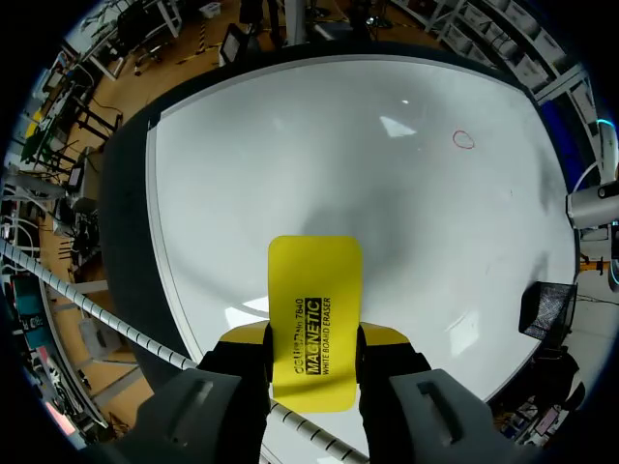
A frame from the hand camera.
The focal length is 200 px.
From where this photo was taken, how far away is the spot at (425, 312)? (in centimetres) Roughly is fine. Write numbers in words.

seventeen centimetres

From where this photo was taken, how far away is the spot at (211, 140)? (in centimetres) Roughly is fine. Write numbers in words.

seventeen centimetres

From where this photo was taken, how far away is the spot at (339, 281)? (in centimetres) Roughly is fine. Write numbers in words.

nine centimetres

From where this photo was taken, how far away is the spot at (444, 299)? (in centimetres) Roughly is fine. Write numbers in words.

seventeen centimetres

